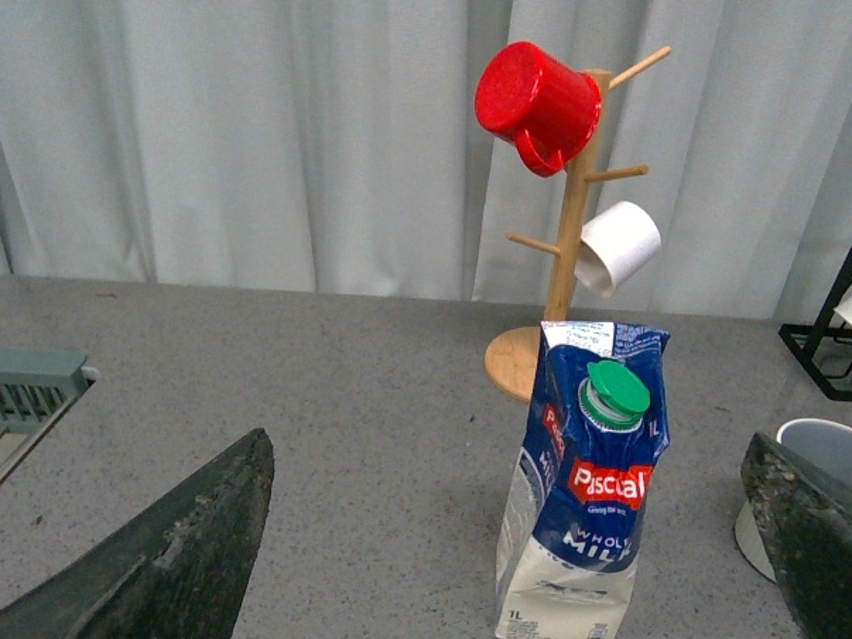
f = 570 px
**Question:** How far left/right must the TCP travel to sit in line with the red mug at (539, 105) in centimetres? Round it. Use signs: + is left.
**Answer:** -5

**Question:** What's the spacing between the jaw tips and the cup at (619, 239) in centimetres? Round it.
**Answer:** 45

**Question:** The red mug at (539, 105): how far in front of the fingers, along the direction the hand points in centimetres? Round it.
**Answer:** 34

**Question:** Looking at this wrist-camera photo, should the end effector go up or down to be pointed right at the red mug at (539, 105)?
**Answer:** up

